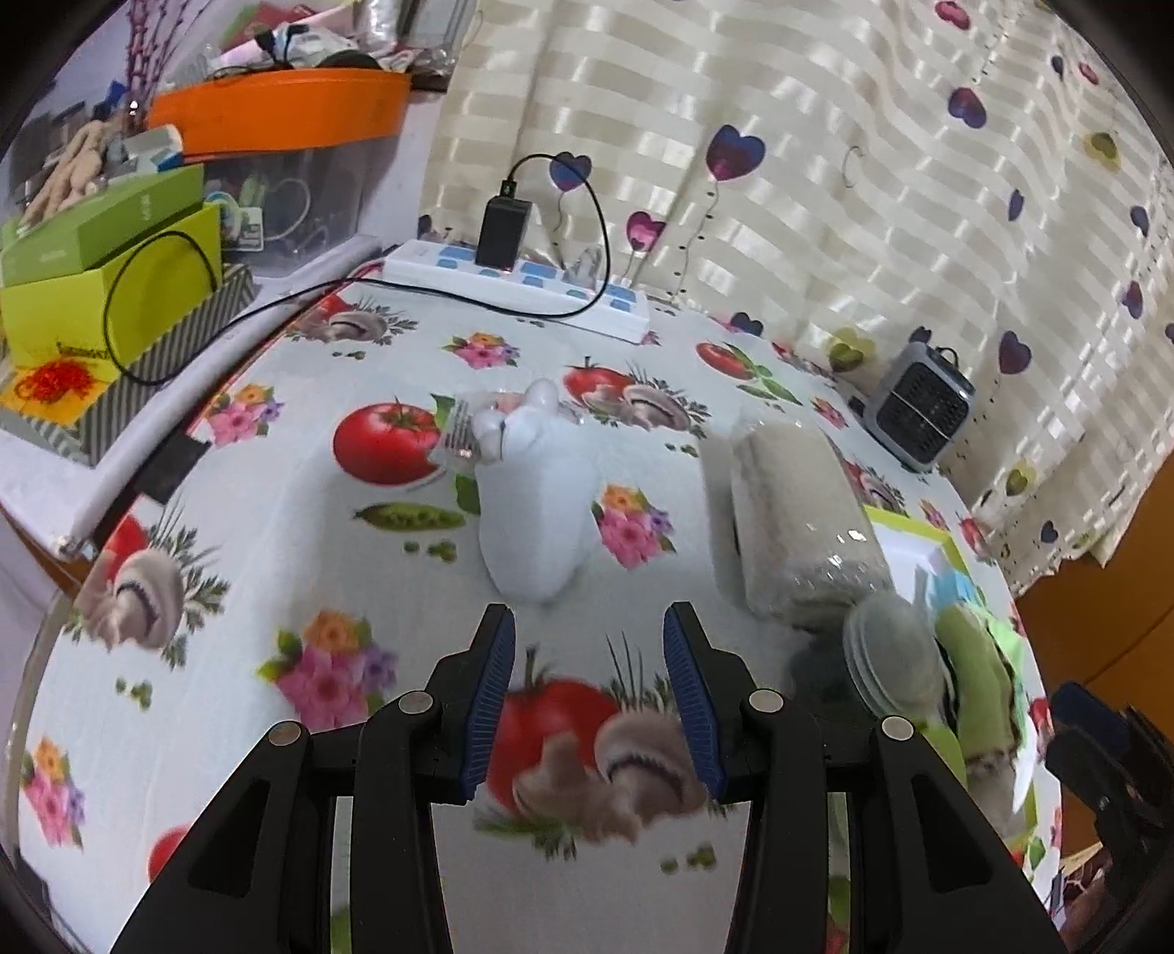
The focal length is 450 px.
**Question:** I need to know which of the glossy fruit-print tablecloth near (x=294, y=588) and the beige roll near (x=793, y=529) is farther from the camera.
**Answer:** The beige roll.

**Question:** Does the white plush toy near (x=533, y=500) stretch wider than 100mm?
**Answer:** No.

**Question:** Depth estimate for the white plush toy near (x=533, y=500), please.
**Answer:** 183mm.

